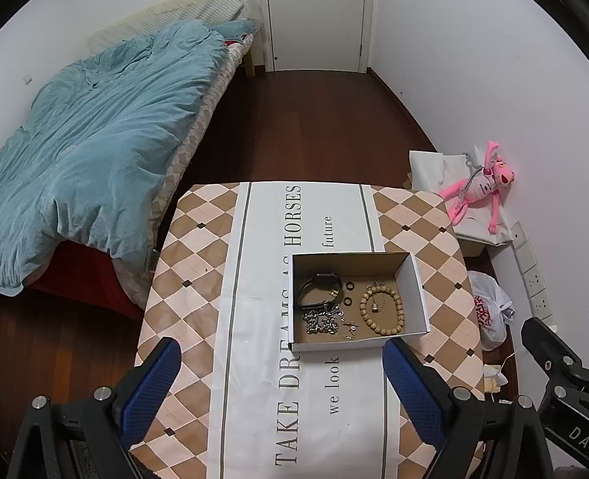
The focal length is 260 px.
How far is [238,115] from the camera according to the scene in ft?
5.085

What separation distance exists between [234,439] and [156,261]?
1.221ft

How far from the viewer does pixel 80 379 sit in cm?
62.0

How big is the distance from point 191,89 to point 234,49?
85.0 cm

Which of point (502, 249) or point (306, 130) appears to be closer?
point (502, 249)

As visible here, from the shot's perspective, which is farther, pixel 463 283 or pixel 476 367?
pixel 463 283

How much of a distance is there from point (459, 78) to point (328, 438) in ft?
4.563

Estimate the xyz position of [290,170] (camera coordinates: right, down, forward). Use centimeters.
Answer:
(-1.8, -33.4, 121.3)

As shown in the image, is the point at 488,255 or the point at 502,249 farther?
the point at 488,255

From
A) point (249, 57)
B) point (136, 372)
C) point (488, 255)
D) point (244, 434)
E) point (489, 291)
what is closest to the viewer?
point (136, 372)

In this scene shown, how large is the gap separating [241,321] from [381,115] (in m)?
1.707

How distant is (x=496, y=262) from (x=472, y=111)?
2.135 feet

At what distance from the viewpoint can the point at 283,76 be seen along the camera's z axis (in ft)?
6.443

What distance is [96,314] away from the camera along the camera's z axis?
30.61 inches

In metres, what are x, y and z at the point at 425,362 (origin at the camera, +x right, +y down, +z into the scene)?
(0.201, 0.179, 0.320)

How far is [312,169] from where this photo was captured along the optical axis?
1.218 m

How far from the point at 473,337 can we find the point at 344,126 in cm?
140.5

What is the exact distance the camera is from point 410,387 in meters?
0.081

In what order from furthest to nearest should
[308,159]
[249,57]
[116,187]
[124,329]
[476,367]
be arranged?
[249,57], [308,159], [124,329], [116,187], [476,367]

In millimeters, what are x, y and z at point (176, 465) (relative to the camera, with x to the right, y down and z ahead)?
(-163, 315, 228)

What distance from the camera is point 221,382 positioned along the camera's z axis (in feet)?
1.012

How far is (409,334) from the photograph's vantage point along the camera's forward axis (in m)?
0.281

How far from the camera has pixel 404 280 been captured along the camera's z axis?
36.6 cm
